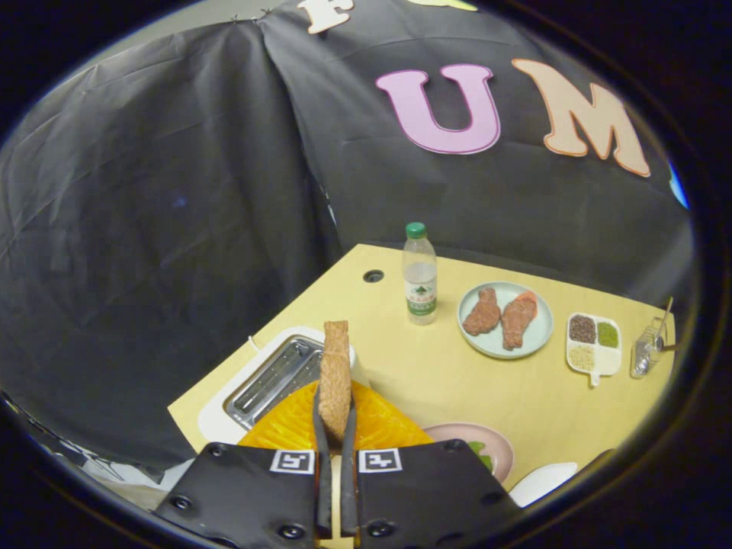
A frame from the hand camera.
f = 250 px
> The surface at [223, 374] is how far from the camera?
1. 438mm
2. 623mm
1.
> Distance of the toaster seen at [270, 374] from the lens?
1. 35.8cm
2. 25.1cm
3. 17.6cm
2.
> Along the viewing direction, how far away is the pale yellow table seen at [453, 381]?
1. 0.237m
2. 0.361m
2.
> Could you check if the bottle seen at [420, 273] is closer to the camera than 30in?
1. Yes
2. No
1.
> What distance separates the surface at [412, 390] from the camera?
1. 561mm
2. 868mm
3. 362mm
3.
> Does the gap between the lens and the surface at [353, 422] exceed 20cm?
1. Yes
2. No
2.
